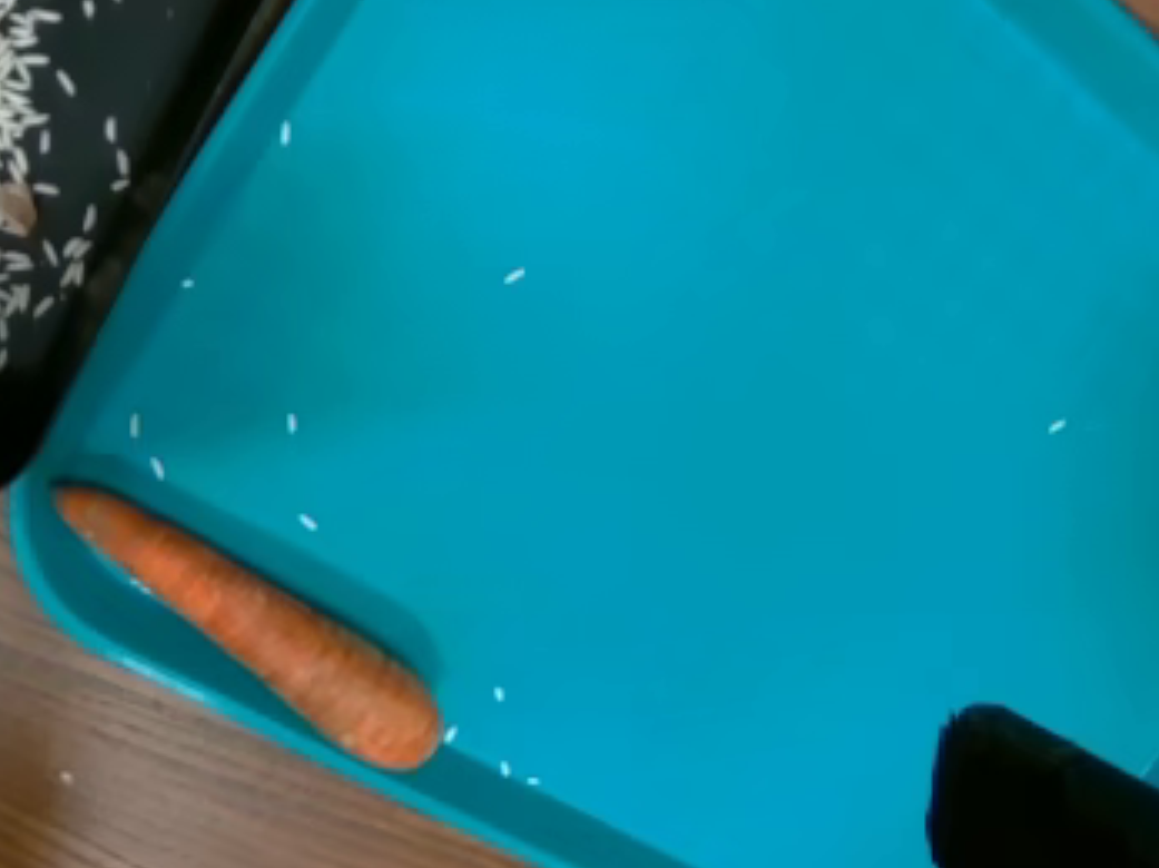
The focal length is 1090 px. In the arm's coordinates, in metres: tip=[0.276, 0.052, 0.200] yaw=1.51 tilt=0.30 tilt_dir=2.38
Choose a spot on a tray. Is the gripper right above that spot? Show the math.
Tray: at (746, 338)
Where the gripper would land: (264, 321)
Offset right in the picture ≈ 0.139 m
Offset up in the picture ≈ -0.009 m
Picture right, in the arm's axes = (cos(yaw), sin(yaw)) = (cos(1.51), sin(1.51)) = (0.061, 0.998)
Picture up, in the arm's axes = (-sin(yaw), cos(yaw)) = (-0.998, 0.061)
Move = offset right * picture right + offset up * picture up = 0.139 * (0.061, 0.998) + (-0.009) * (-0.998, 0.061) = (0.017, 0.138) m
Target = tip + move = (0.276, 0.052) + (0.017, 0.138) = (0.293, 0.190) m
Length of the move = sqrt(0.017^2 + 0.138^2) = 0.139 m
Lined up (within 0.02 m)? 0.139 >= 0.02, so no
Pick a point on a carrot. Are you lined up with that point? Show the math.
Carrot: at (318, 662)
Where the gripper would land: (264, 321)
Offset right in the picture ≈ 0.012 m
Offset up in the picture ≈ -0.090 m
Picture right, in the arm's axes = (cos(yaw), sin(yaw)) = (cos(1.51), sin(1.51)) = (0.061, 0.998)
Picture up, in the arm's axes = (-sin(yaw), cos(yaw)) = (-0.998, 0.061)
Move = offset right * picture right + offset up * picture up = 0.012 * (0.061, 0.998) + (-0.090) * (-0.998, 0.061) = (0.091, 0.006) m
Target = tip + move = (0.276, 0.052) + (0.091, 0.006) = (0.367, 0.058) m
Length of the move = sqrt(0.091^2 + 0.006^2) = 0.091 m
Lined up (within 0.02 m)? 0.091 >= 0.02, so no
